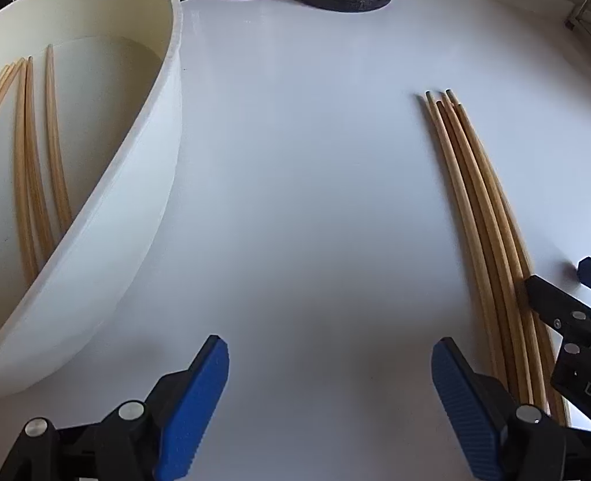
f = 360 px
depth of the surface at (407, 379) ~15.1 centimetres
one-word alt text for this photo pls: Sticks
From the camera, how far is the surface at (302, 408)? ~14.5 centimetres
Compare the depth of the white oval tub at pixel (118, 209) and the surface at (342, 196); which is closer to the camera? The white oval tub at pixel (118, 209)
Along the optical axis, what's the offset from the surface at (82, 349) to the surface at (317, 14)? ~10.9 centimetres
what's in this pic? A gripper with blue-padded fingers over a pale surface, with a white container holding some thin wooden sticks on the left and a bundle of similar sticks lying on the right.
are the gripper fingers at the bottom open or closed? They're open, with a wide gap between them.
